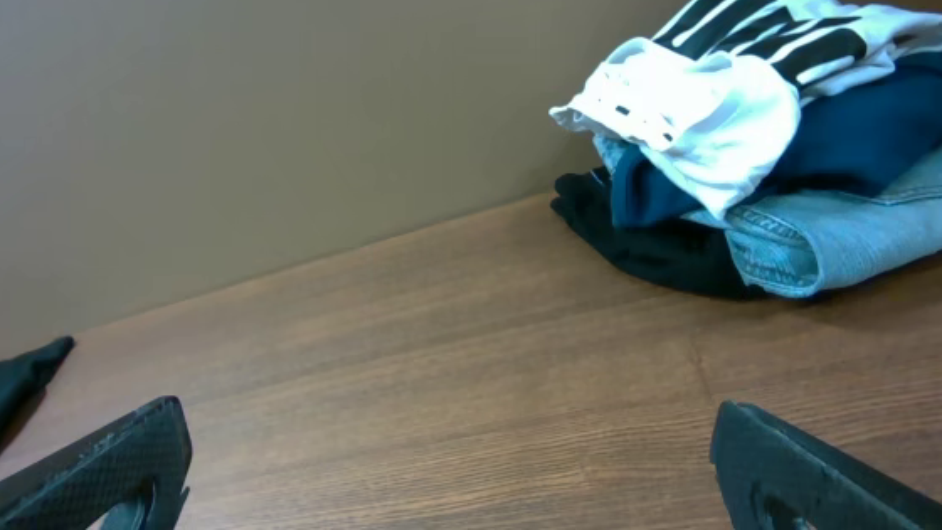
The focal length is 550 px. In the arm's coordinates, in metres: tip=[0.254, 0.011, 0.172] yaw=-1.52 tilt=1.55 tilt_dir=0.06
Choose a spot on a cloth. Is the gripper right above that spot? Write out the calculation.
Cloth: pixel (816, 241)
Spot straight below the gripper: below the image
Gap right in the image ≈ 0.162 m
Gap up in the image ≈ 0.199 m
Image right, in the arm's axes = (cos(yaw), sin(yaw)) = (cos(-1.52), sin(-1.52)) = (0.051, -0.999)
Image up, in the arm's axes = (-sin(yaw), cos(yaw)) = (0.999, 0.051)
Move = gap right × image right + gap up × image up = 0.162 × (0.051, -0.999) + 0.199 × (0.999, 0.051) = (0.207, -0.152) m
New position = tip + move = (0.254, 0.011) + (0.207, -0.152) = (0.461, -0.141) m
Distance to move = √(0.207² + (-0.152)²) = 0.257 m
Lined up (within 0.02 m)? 0.257 ≥ 0.02, so no
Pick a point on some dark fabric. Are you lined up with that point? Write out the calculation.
Dark fabric: pixel (873, 127)
Spot straight below the gripper: below the image
Gap right in the image ≈ 0.226 m
Gap up in the image ≈ 0.249 m
Image right, in the arm's axes = (cos(yaw), sin(yaw)) = (cos(-1.52), sin(-1.52)) = (0.051, -0.999)
Image up, in the arm's axes = (-sin(yaw), cos(yaw)) = (0.999, 0.051)
Move = gap right × image right + gap up × image up = 0.226 × (0.051, -0.999) + 0.249 × (0.999, 0.051) = (0.260, -0.213) m
New position = tip + move = (0.254, 0.011) + (0.260, -0.213) = (0.514, -0.202) m
Distance to move = √(0.260² + (-0.213)²) = 0.336 m
Lined up (within 0.02 m)? 0.336 ≥ 0.02, so no
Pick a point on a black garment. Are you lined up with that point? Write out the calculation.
Black garment: pixel (672, 253)
Spot straight below the gripper: below the image
Gap right in the image ≈ 0.098 m
Gap up in the image ≈ 0.261 m
Image right, in the arm's axes = (cos(yaw), sin(yaw)) = (cos(-1.52), sin(-1.52)) = (0.051, -0.999)
Image up, in the arm's axes = (-sin(yaw), cos(yaw)) = (0.999, 0.051)
Move = gap right × image right + gap up × image up = 0.098 × (0.051, -0.999) + 0.261 × (0.999, 0.051) = (0.266, -0.085) m
New position = tip + move = (0.254, 0.011) + (0.266, -0.085) = (0.520, -0.074) m
Distance to move = √(0.266² + (-0.085)²) = 0.279 m
Lined up (within 0.02 m)? 0.279 ≥ 0.02, so no
